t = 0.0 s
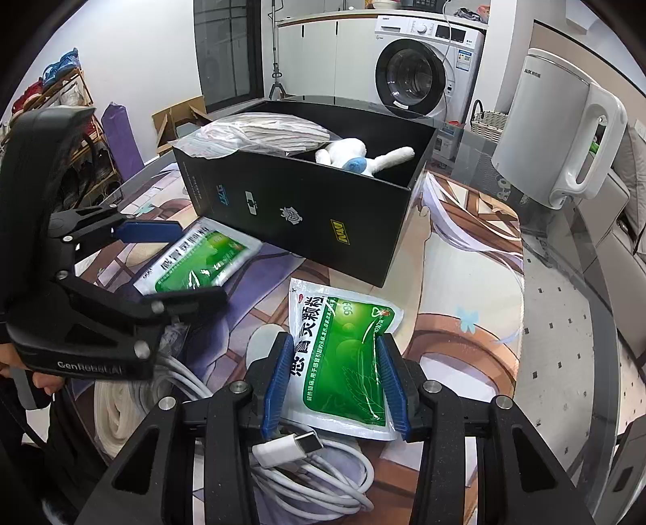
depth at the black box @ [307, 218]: 13.9 centimeters
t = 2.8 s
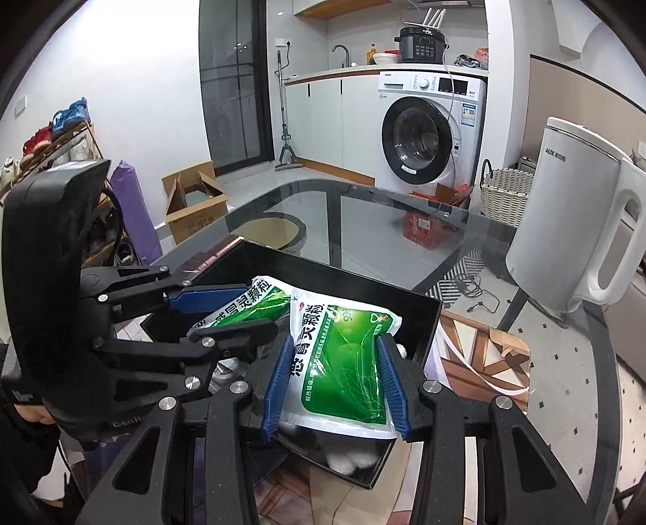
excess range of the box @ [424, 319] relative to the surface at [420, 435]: 8.9 centimeters
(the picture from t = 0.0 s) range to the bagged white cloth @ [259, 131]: 14.2 centimeters
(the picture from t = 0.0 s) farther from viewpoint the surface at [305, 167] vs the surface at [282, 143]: The surface at [282, 143]
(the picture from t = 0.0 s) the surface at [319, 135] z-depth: 17.5 centimeters
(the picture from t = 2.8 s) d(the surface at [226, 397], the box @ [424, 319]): 12.7 centimeters
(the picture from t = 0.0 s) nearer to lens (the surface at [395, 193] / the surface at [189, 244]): The surface at [395, 193]
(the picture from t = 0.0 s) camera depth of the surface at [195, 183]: 15.5 centimeters
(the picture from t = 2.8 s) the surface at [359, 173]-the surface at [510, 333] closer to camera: The surface at [510, 333]
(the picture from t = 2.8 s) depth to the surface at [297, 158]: 216.7 centimeters
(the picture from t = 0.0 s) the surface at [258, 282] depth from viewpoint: 15.7 centimeters
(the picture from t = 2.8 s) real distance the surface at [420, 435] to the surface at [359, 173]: 183.7 centimeters
